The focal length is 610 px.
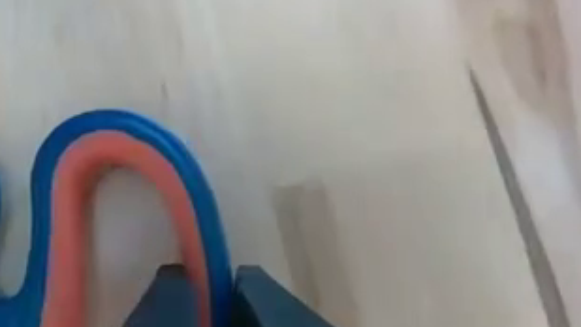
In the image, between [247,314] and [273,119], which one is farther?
[273,119]

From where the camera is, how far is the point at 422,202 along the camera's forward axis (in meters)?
0.12

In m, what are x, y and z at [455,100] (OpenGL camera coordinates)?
(0.031, 0.012, -0.126)

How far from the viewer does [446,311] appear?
118mm

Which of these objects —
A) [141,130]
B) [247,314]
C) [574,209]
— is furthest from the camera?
[574,209]

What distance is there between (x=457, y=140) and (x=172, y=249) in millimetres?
58

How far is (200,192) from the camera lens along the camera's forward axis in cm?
10.5

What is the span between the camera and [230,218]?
11.5cm

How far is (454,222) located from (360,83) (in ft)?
0.10

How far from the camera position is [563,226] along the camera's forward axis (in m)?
0.12

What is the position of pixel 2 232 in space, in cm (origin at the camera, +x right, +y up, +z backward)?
(-5.4, -1.3, -10.8)

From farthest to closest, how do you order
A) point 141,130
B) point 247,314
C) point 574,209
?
point 574,209, point 141,130, point 247,314

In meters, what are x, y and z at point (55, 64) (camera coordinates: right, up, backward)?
(-0.046, 0.020, -0.116)

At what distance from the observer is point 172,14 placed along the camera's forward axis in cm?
12.1

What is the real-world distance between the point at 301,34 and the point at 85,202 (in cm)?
5.3

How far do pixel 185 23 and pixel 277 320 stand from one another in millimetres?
65

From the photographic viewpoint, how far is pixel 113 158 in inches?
4.14

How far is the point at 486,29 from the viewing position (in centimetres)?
13.0

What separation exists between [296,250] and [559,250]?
0.05m

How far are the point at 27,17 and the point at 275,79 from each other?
0.05 meters

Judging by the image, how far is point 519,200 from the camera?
12.4 centimetres

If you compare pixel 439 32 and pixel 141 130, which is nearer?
pixel 141 130
